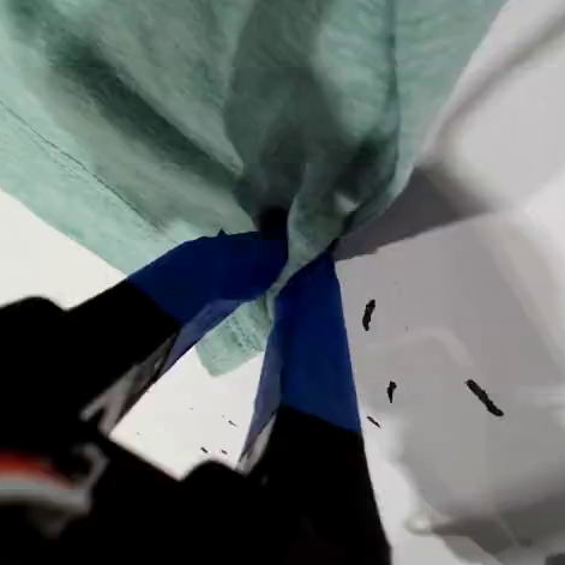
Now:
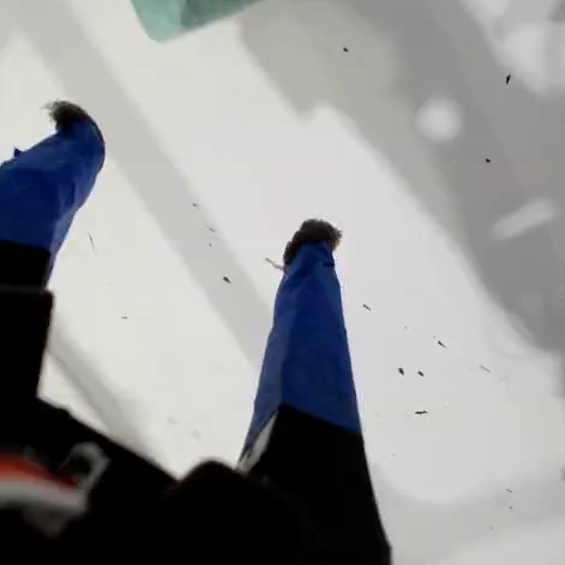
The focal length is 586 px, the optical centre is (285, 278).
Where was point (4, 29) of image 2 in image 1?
out of view
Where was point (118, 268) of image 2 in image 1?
out of view
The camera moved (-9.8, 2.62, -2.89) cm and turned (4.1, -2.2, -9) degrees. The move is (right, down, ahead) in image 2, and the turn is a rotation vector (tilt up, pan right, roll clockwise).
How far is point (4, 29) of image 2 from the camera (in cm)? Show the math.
Match in image 1: out of view, so can't triangulate
Depth ≈ 23.8 cm
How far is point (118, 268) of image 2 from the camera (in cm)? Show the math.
Match in image 1: out of view, so can't triangulate
Depth ≈ 30.2 cm
